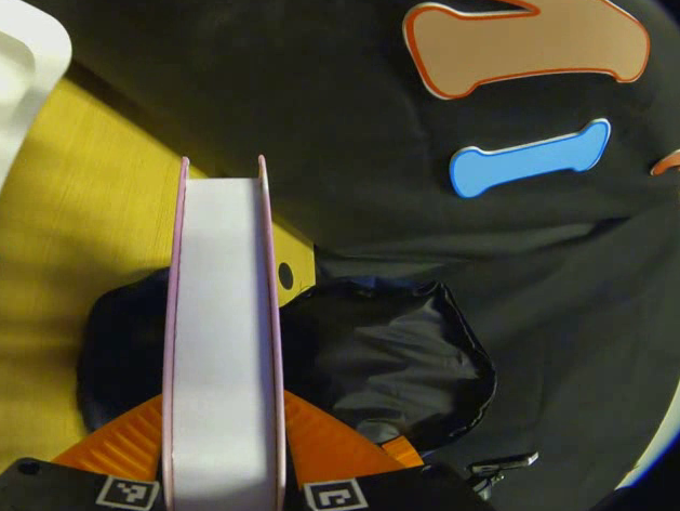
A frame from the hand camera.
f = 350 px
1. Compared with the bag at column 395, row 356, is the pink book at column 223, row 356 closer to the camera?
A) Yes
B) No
A
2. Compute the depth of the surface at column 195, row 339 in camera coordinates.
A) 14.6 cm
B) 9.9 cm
B
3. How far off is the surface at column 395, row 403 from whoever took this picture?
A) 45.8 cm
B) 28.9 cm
B
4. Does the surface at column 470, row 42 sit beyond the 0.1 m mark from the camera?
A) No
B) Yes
B
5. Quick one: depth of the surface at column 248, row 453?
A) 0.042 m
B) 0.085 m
B
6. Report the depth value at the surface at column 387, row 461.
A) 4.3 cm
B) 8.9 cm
B
